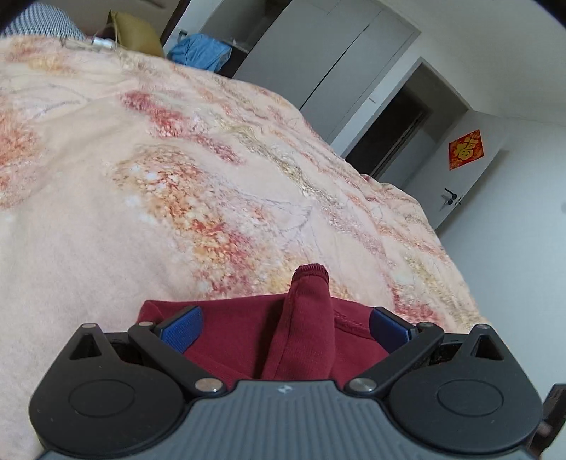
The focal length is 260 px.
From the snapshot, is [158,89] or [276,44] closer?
[158,89]

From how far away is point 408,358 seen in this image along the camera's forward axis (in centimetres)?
7.0

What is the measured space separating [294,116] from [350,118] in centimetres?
144.1

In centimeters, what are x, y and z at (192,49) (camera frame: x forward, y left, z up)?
(178.5, 85.6, 179.2)

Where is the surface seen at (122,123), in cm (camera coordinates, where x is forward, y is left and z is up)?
(23.7, 19.0, 14.1)

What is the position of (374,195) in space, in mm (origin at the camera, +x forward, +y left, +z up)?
(1033, -364, 205)

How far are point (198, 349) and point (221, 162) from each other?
0.255 metres

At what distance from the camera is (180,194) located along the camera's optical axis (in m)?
0.202

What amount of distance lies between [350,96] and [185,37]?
1771 millimetres

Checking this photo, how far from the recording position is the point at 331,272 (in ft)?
0.957

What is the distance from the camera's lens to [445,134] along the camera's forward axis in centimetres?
250.5

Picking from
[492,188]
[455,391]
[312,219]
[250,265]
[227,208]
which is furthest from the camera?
[492,188]

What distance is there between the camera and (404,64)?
211.7cm

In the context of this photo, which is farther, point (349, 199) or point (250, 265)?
point (349, 199)

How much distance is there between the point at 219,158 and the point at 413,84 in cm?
409.0

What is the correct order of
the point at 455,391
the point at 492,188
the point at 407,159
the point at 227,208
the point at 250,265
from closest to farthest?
the point at 455,391 < the point at 250,265 < the point at 227,208 < the point at 492,188 < the point at 407,159

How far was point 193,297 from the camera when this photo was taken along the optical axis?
5.67 inches

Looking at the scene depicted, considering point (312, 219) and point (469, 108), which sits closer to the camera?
point (312, 219)

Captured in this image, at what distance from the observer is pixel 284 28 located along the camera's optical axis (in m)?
2.071

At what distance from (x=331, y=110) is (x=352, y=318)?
2.734 metres

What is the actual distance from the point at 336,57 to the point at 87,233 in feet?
9.550

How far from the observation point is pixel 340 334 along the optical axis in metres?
0.188

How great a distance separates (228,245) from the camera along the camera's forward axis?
0.680 ft
